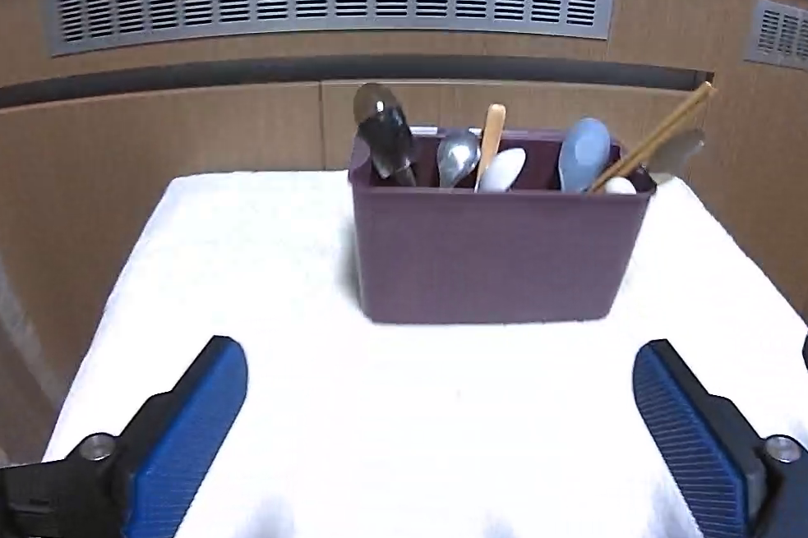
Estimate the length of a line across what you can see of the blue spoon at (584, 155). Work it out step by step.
True size: about 3.7 cm
Endpoints: (559, 152), (610, 158)
Size in the image = sqrt((610 - 559)^2 + (158 - 152)^2) = 51 px
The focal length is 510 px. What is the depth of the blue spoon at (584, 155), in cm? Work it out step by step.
Distance = focal length * true size / size in the image = 510 * 3.7 / 51 = 37.0 cm
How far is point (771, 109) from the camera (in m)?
0.55
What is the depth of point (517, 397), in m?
0.28
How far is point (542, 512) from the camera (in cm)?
21.5
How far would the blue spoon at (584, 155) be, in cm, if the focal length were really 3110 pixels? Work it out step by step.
Distance = focal length * true size / size in the image = 3110 * 3.7 / 51 = 225.6 cm
